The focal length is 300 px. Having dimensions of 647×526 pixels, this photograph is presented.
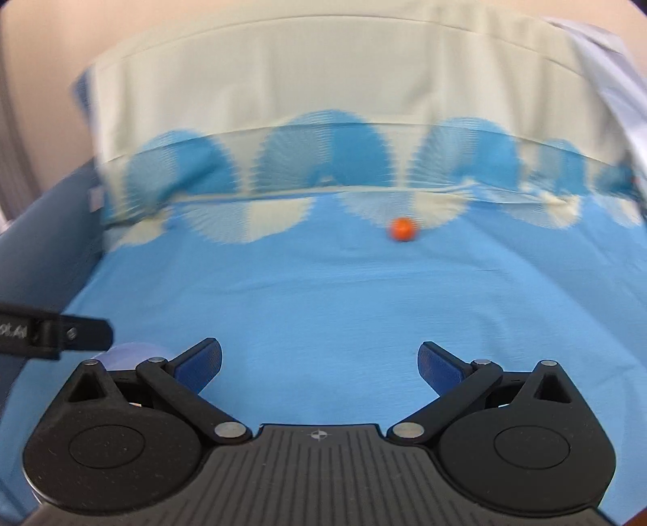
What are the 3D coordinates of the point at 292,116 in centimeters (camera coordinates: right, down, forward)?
(-4.9, -27.5, 49.0)

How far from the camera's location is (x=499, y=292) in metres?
0.348

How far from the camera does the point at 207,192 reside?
54.8 centimetres

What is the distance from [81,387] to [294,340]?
271 mm

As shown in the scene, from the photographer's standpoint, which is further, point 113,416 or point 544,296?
point 544,296

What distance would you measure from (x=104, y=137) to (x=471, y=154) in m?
0.749

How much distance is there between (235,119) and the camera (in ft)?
1.580

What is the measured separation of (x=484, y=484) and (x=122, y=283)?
0.517 meters

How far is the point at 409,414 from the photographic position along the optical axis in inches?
9.80

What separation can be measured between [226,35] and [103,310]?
51.2 centimetres

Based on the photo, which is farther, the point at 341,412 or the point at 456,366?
the point at 341,412

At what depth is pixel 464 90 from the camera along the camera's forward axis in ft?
1.509

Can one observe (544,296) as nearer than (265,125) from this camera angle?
Yes

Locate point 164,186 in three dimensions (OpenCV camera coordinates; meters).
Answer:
(-0.304, -0.166, 0.522)

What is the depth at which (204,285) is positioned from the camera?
16.00 inches

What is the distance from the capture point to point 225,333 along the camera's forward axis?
13.48 inches

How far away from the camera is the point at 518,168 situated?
0.507 m

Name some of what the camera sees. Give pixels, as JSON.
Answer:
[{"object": "plain beige wall", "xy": [40, 48]}]
